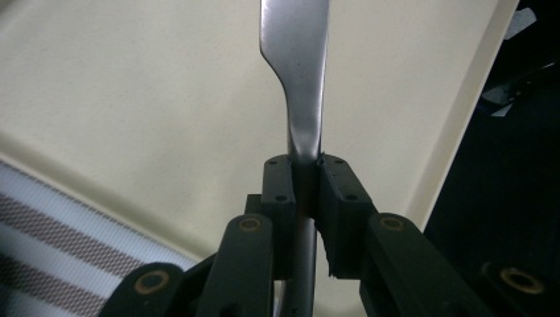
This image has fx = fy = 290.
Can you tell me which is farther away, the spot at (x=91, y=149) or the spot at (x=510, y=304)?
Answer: the spot at (x=91, y=149)
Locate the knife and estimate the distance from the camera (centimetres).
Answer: (x=297, y=65), 8.4 cm
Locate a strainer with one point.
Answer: This photo doesn't show any strainer.
